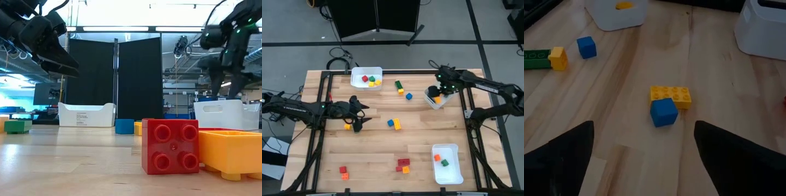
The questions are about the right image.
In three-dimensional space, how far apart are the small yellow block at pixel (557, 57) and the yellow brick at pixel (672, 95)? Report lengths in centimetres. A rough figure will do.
21 centimeters
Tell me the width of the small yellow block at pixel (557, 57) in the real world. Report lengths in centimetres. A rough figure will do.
3 centimeters
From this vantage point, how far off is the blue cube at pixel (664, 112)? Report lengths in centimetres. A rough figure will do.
25 centimeters
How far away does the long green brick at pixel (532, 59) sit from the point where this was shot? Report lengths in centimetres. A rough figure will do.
32 centimeters
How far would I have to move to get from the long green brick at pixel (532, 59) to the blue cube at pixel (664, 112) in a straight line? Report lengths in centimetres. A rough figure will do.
26 centimeters
